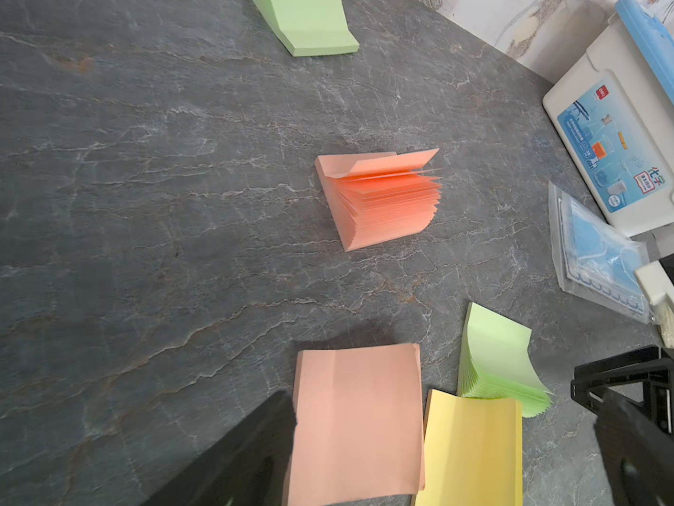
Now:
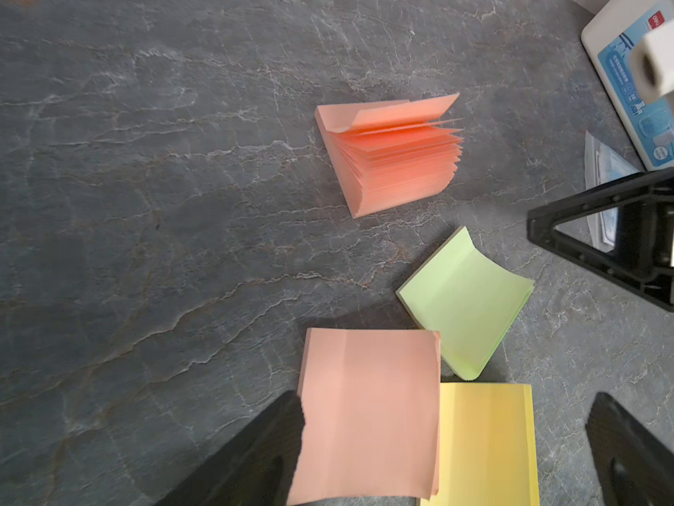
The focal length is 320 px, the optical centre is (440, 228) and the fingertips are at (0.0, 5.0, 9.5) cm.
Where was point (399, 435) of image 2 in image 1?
[387, 441]
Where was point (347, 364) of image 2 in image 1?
[336, 381]
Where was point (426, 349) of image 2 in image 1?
[407, 362]
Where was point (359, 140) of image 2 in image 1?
[354, 185]
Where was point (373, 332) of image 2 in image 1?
[360, 350]
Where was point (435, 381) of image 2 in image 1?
[417, 389]
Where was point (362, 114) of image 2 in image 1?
[357, 164]
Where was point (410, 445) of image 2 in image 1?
[397, 449]
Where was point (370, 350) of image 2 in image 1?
[357, 366]
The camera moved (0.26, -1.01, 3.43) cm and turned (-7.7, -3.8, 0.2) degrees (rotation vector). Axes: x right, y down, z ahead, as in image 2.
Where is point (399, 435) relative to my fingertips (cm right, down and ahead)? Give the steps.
Match in image 1: (387, 441)
Lens distortion: small
With the camera's turn undone = (387, 441) rotated by (7.7, 3.8, -0.2) degrees = (412, 382)
Disparity in y = 382 - 435 = -53 px
Pixels from centre = 382 - 228 = 154 px
Depth = (focal length * move down - pixels from centre * move ahead) / disparity = (320 * (-1.01) - 154 * 3.43) / (-53) = (-323.2 - 528.22) / (-53) = -851.42 / (-53) = 16.1 cm
Right of the camera ≈ -2.1 cm
Down from the camera ≈ 9.7 cm
Offset = (right, down, depth) - fingertips = (-2.1, 9.7, 16.1) - (0.0, 5.0, 9.5) = (-2.1, 4.7, 6.6) cm
Would the fingertips close on that exact spot? no
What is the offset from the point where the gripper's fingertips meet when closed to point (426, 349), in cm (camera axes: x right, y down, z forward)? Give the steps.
Match in image 1: (407, 362)
Lens distortion: small
With the camera's turn undone = (407, 362) rotated by (7.7, 3.8, -0.2) degrees = (430, 313)
Disparity in y = 313 - 349 = -36 px
Pixels from centre = 313 - 228 = 85 px
Depth = (focal length * move down - pixels from centre * move ahead) / disparity = (320 * (-1.01) - 85 * 3.43) / (-36) = (-323.2 - 291.55) / (-36) = -614.75 / (-36) = 17.1 cm
Right of the camera ≈ -0.8 cm
Down from the camera ≈ 6.1 cm
Offset = (right, down, depth) - fingertips = (-0.8, 6.1, 17.1) - (0.0, 5.0, 9.5) = (-0.8, 1.1, 7.6) cm
Would the fingertips close on that exact spot? no
